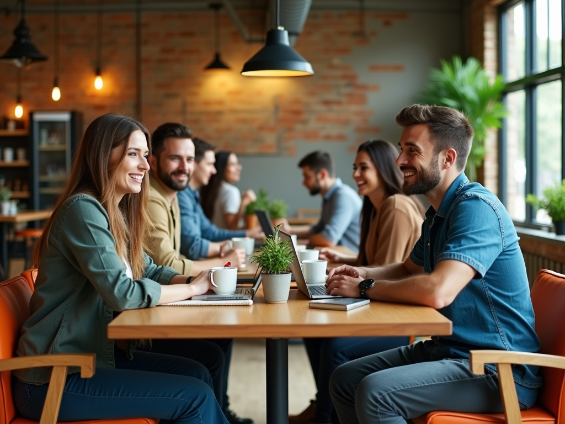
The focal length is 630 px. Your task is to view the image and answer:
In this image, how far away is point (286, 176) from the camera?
8398 millimetres

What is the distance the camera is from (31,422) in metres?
1.85

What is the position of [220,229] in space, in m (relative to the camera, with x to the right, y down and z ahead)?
(-0.43, 0.12, 4.37)

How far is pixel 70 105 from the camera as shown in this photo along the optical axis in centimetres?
856

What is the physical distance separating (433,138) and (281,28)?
1437 millimetres

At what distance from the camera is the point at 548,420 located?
1825mm

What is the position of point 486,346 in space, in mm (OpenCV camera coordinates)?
(622, 411, 1915)

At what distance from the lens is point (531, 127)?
6512 mm

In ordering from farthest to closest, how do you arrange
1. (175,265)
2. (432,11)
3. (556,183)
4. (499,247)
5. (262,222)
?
(432,11)
(556,183)
(262,222)
(175,265)
(499,247)

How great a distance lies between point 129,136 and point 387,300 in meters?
1.01

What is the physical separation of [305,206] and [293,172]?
1.58 feet

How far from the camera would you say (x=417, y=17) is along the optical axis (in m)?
8.33

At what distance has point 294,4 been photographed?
19.0 feet

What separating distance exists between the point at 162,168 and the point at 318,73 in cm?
534

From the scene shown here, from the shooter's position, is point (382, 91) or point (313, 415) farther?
point (382, 91)

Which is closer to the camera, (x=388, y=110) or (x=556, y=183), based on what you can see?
(x=556, y=183)

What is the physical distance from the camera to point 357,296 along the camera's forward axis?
2.02m

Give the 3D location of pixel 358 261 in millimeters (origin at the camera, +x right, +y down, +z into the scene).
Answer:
(392, 256, 3217)

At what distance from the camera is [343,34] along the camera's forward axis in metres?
8.35

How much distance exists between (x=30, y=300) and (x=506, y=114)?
18.9 feet

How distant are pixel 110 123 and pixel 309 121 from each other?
6.47 m

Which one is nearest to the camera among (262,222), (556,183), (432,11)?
(262,222)

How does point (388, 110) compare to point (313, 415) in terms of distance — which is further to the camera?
point (388, 110)
